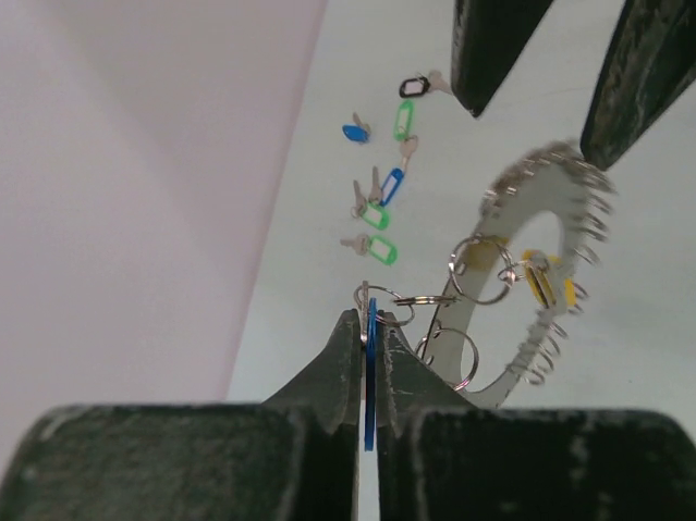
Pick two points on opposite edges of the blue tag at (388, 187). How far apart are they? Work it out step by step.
Real size ~ 4.7 cm
Endpoints: (380, 204), (400, 168)
Apparent size = sqrt((400 - 380)**2 + (204 - 168)**2) = 41 px
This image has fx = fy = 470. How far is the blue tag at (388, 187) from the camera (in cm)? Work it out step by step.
Distance = focal length * real size / apparent size = 470 * 4.7 / 41 = 53.9 cm
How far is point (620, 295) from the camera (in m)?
0.35
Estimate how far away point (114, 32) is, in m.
0.56
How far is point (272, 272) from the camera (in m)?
0.71
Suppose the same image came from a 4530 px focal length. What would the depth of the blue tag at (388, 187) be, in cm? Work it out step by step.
Distance = focal length * real size / apparent size = 4530 * 4.7 / 41 = 519.3 cm
